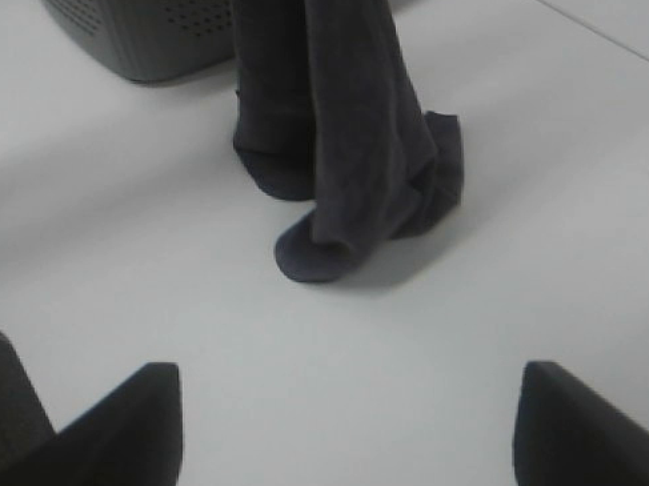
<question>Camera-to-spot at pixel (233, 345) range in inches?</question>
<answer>15.3 inches</answer>
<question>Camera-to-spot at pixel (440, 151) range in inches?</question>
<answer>17.5 inches</answer>
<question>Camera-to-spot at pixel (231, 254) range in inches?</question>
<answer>16.8 inches</answer>
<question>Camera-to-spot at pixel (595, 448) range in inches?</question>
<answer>3.5 inches</answer>
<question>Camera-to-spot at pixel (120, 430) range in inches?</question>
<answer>3.6 inches</answer>
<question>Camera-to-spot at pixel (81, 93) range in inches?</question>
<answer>20.5 inches</answer>
